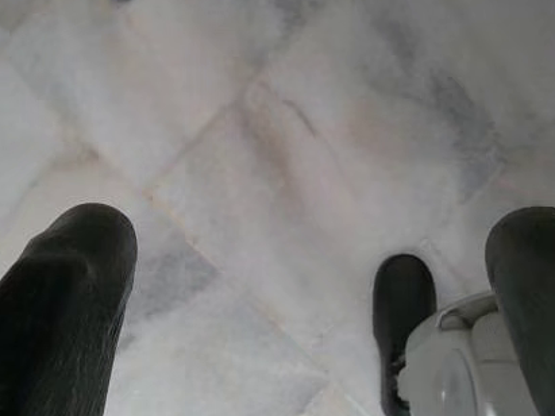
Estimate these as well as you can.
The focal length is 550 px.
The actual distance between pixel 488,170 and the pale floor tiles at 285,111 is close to 24.0 centimetres.
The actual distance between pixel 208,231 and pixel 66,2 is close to 33.3 centimetres.
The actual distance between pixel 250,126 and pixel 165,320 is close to 24.9 centimetres.
